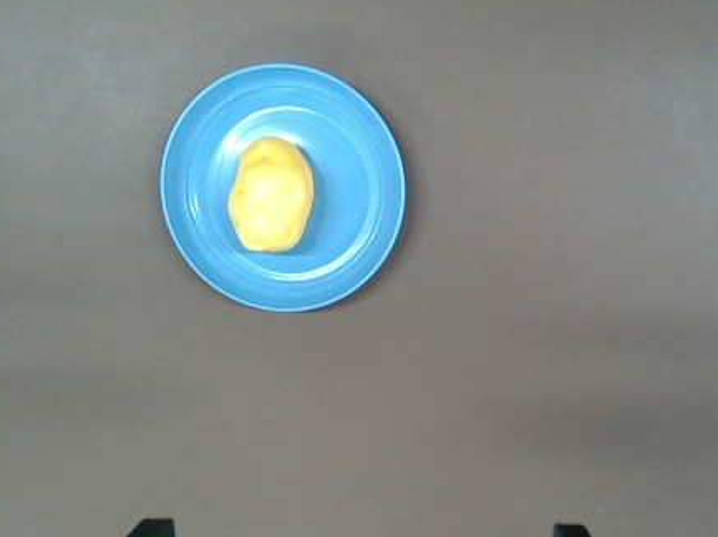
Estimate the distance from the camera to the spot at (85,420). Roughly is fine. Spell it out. Fifty-nine centimetres.
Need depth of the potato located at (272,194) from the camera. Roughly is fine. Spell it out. Fifty centimetres.
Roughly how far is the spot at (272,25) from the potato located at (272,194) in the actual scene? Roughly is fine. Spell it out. Fifteen centimetres.
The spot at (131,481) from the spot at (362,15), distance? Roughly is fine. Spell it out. Forty-six centimetres.
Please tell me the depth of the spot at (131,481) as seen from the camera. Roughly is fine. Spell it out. Sixty centimetres.
